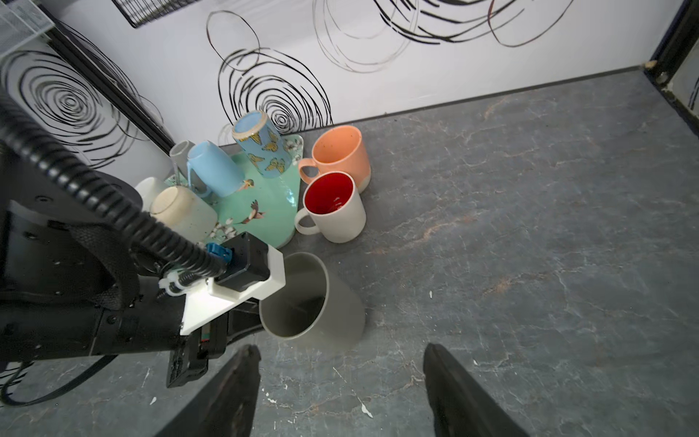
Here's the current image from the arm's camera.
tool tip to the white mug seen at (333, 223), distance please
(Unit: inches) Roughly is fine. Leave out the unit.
11
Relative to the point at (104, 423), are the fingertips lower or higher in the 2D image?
higher
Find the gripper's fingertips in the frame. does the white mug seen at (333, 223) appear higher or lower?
higher
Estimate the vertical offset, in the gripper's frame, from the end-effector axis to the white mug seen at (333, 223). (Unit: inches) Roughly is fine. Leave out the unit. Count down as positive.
3
